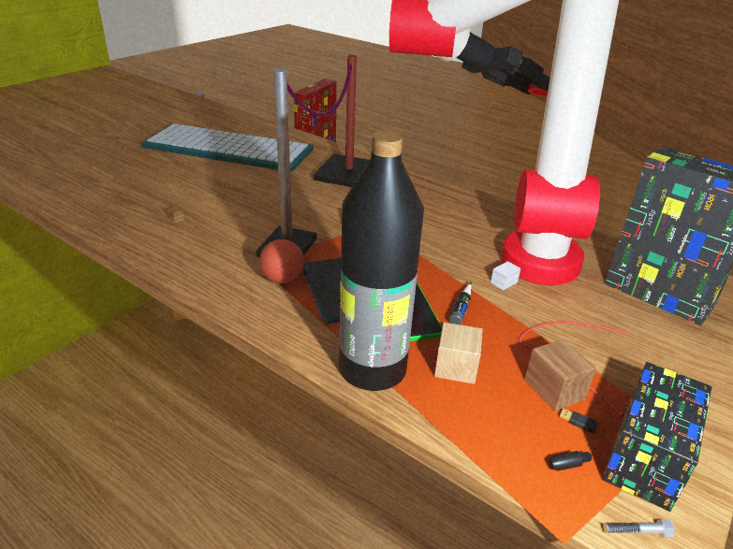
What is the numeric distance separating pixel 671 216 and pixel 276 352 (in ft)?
1.902

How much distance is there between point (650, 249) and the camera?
2.817 feet

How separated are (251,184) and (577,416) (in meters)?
0.767

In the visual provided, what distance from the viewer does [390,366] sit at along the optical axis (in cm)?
70.2

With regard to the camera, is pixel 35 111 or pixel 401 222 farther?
pixel 35 111

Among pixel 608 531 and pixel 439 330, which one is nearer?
pixel 608 531

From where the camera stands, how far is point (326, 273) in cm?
91.1

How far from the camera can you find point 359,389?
72.1 centimetres

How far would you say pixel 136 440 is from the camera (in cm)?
175.4

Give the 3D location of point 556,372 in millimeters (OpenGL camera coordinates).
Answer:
(223, -115, -684)

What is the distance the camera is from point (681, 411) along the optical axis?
0.604 meters

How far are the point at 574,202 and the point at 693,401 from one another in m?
0.345

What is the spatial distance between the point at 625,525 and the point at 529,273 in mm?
427

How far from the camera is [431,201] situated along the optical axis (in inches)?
45.13

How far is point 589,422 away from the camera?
2.236 feet

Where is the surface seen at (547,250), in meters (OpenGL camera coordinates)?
(0.284, 0.038, -0.915)

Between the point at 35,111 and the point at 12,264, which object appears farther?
the point at 12,264
